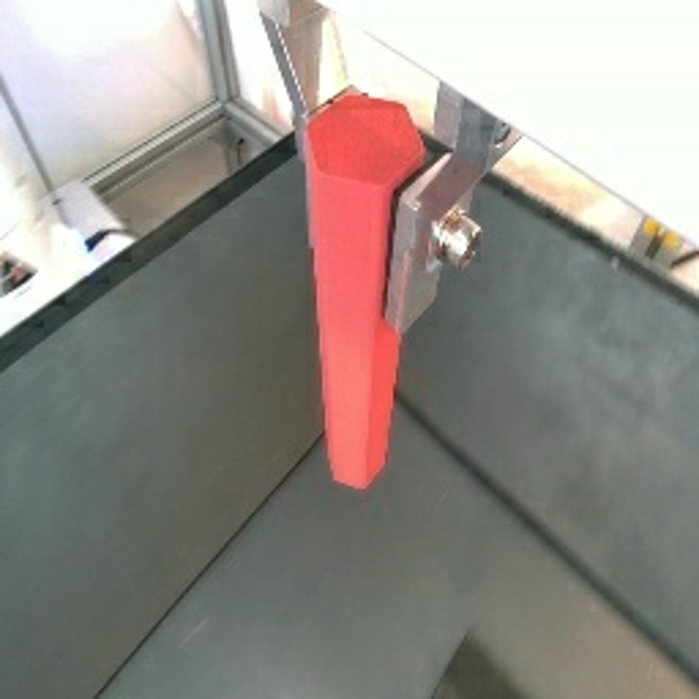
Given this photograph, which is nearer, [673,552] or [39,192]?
[673,552]

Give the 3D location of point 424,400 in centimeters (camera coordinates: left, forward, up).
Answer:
(-9.4, 48.2, -4.0)

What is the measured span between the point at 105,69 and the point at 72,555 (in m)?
0.669

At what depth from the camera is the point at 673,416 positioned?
0.371 meters

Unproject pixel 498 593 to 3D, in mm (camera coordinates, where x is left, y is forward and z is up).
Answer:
(-148, 400, -170)

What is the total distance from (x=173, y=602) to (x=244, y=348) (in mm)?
188

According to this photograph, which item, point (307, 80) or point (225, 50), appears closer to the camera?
point (307, 80)

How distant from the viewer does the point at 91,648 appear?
35.5 cm

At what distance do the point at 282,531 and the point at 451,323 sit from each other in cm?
24.3

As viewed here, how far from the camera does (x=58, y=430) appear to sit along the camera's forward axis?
344mm

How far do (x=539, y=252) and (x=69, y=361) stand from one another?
1.437 ft

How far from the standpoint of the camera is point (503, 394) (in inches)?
17.29

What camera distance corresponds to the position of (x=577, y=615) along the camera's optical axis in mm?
389

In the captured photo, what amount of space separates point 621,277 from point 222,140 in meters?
0.787

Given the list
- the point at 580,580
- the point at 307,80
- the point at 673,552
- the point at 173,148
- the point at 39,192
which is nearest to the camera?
the point at 307,80

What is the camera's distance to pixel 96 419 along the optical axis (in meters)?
0.358

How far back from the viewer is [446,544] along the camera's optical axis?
0.422m

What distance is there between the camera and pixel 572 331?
0.411m

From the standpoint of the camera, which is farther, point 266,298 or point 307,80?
point 266,298

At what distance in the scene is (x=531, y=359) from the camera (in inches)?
16.83

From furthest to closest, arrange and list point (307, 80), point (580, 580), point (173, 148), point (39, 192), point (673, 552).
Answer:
point (173, 148)
point (39, 192)
point (580, 580)
point (673, 552)
point (307, 80)

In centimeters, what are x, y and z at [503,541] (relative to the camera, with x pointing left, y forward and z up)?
(-16.1, 42.3, -14.1)

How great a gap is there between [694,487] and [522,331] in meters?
0.171
